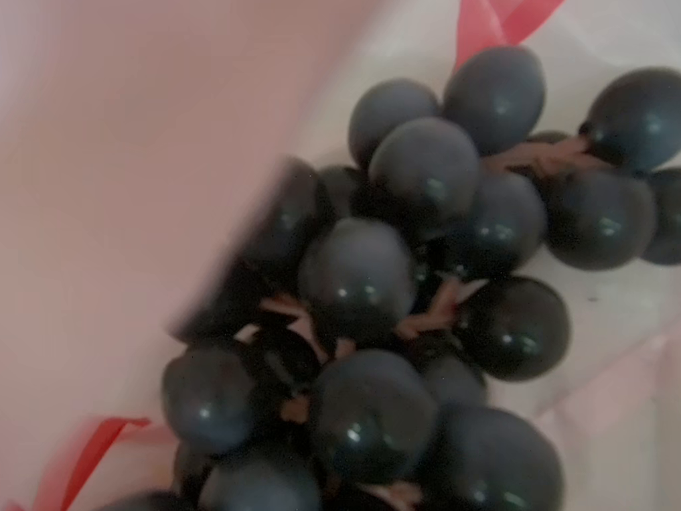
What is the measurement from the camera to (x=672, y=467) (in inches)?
4.02

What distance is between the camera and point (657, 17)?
13.7cm

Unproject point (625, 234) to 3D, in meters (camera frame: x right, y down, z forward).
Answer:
(0.055, -0.003, 0.097)

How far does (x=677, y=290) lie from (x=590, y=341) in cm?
2.3

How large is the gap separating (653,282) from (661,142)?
0.030m

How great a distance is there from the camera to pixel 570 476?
0.334 feet

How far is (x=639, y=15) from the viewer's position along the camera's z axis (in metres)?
0.137

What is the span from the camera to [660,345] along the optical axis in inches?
4.34

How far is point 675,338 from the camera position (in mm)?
111

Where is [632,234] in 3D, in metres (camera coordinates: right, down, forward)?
(0.056, -0.003, 0.097)

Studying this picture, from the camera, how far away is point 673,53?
13.3cm

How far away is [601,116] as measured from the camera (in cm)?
11.2

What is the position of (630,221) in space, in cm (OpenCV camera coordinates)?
(5.5, -0.5, 9.7)

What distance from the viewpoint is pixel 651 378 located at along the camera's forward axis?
0.108 metres

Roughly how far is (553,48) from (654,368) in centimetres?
8.1
